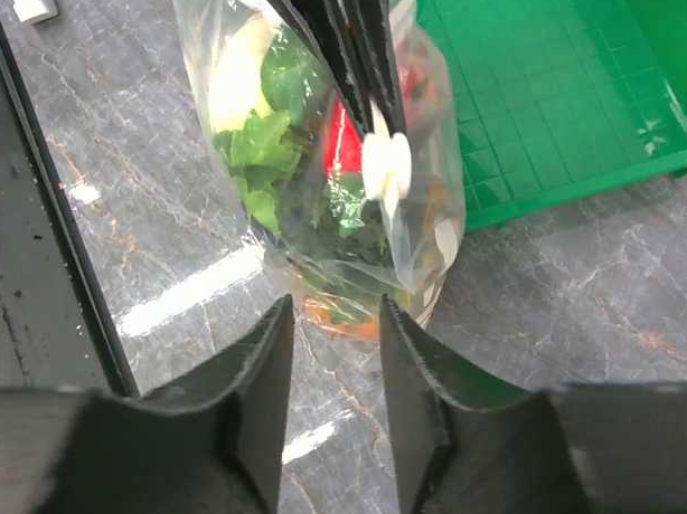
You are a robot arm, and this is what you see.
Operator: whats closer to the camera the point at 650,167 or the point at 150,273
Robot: The point at 650,167
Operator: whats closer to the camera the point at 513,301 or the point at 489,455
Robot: The point at 489,455
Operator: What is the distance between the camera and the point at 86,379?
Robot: 0.353 m
